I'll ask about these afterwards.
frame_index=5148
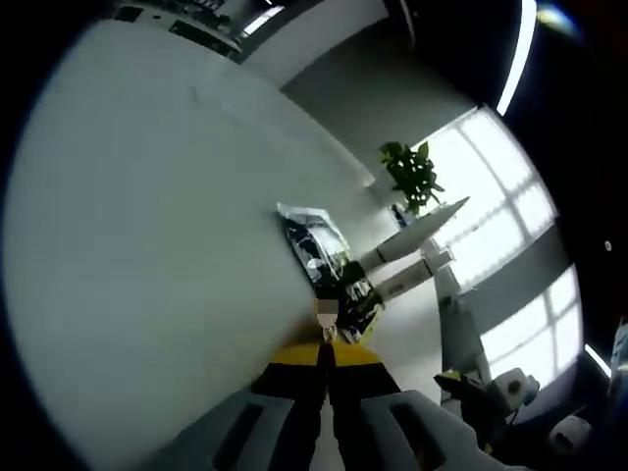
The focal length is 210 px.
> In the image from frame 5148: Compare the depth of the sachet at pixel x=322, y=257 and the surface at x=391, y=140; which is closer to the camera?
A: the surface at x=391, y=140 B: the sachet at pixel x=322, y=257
B: the sachet at pixel x=322, y=257
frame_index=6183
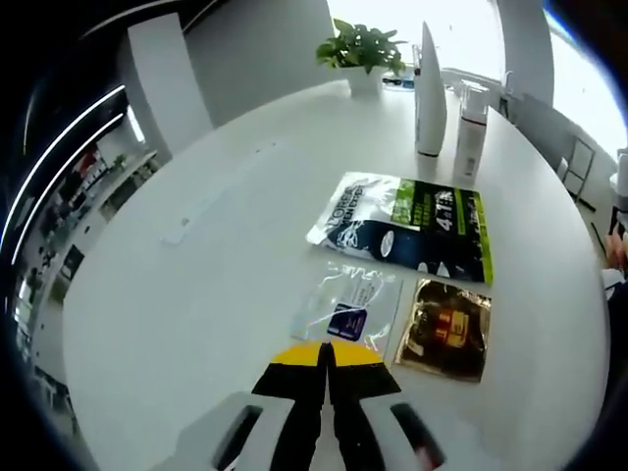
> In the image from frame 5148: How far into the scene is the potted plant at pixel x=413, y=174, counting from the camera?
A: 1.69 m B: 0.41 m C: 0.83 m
C: 0.83 m
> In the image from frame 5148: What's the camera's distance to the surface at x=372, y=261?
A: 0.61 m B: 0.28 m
B: 0.28 m
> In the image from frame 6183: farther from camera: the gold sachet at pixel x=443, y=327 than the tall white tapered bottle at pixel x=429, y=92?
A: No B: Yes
A: No
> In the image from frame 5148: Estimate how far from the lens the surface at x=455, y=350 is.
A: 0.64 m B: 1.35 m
B: 1.35 m
